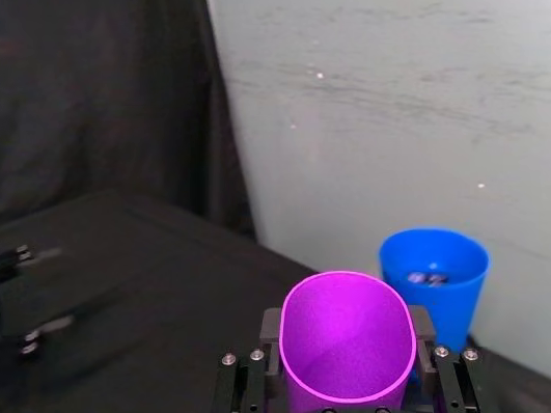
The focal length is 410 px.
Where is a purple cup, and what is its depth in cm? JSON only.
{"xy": [348, 338], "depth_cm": 17.4}
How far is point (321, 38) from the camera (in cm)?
72.4
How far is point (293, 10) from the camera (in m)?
0.743
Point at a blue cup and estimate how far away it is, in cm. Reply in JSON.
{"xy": [435, 267], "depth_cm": 27.4}
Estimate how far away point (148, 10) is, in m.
0.756
